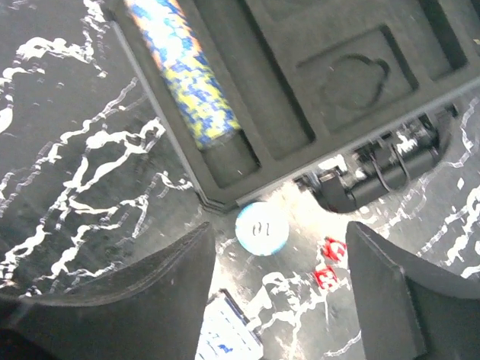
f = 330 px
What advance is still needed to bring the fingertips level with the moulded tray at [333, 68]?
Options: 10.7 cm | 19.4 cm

19.4 cm

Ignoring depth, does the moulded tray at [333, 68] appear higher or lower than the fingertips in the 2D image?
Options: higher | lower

higher

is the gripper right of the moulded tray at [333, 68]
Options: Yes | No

No

